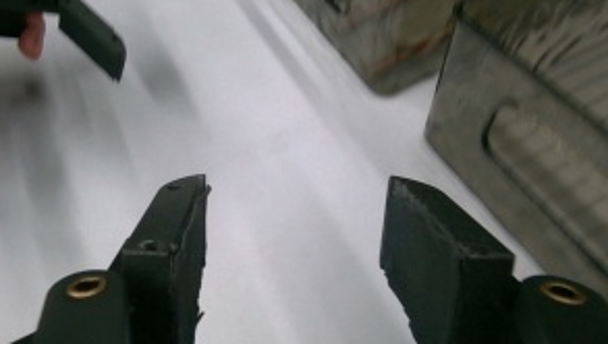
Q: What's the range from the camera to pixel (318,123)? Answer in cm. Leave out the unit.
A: 24.2
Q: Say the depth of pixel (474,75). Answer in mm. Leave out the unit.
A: 175
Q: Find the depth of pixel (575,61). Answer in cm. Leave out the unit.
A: 25.4
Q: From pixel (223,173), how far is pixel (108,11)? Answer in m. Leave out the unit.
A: 0.167
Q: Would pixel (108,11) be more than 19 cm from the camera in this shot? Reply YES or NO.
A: YES
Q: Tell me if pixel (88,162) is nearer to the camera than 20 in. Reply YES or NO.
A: YES
